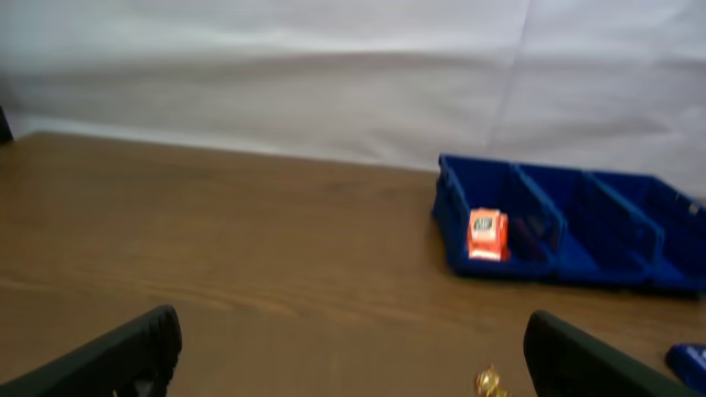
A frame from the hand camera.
Relative to the gripper, is the blue three-compartment tray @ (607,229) on the left?
1) No 2) Yes
1
